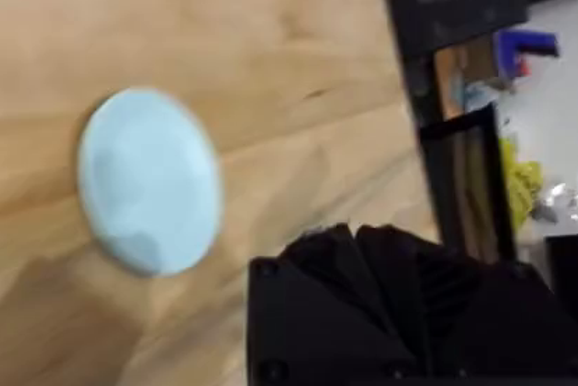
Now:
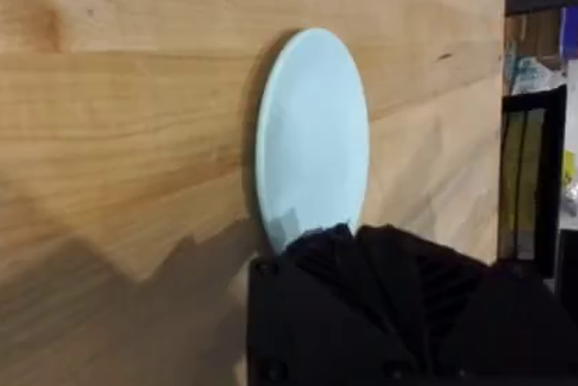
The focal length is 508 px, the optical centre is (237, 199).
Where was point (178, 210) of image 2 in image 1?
[13, 229]
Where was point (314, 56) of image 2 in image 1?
[137, 109]
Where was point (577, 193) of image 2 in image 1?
[552, 199]
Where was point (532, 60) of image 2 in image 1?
[480, 84]
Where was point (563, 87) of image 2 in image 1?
[490, 105]
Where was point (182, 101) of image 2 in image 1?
[6, 152]
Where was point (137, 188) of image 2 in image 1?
out of view
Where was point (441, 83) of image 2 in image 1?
[317, 116]
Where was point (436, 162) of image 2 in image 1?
[324, 183]
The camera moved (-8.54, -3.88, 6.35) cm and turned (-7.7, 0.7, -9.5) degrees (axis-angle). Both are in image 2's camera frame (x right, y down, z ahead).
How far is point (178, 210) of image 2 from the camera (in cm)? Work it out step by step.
In image 1: (13, 229)
Lens distortion: small
With the camera's turn undone = (13, 229) rotated by (7.7, -0.7, 9.5) degrees = (8, 123)
Parallax in x = 8 - 178 = -170 px
Pixels from centre = 8 - 237 = -229 px
Depth = (focal length * move right - pixels from centre * move ahead) / parallax = (508 * (-8.54) - (-229) * 6.35) / (-170) = (-4338.32 - (-1454.15)) / (-170) = -2884.17 / (-170) = 17.0 cm
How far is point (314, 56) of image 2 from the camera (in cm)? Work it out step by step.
In image 1: (137, 109)
Lens distortion: small
With the camera's turn undone = (137, 109) rotated by (7.7, -0.7, 9.5) degrees = (149, 20)
Parallax in x = 149 - 314 = -165 px
Pixels from centre = 149 - 237 = -88 px
Depth = (focal length * move right - pixels from centre * move ahead) / parallax = (508 * (-8.54) - (-88) * 6.35) / (-165) = (-4338.32 - (-558.8)) / (-165) = -3779.52 / (-165) = 22.9 cm
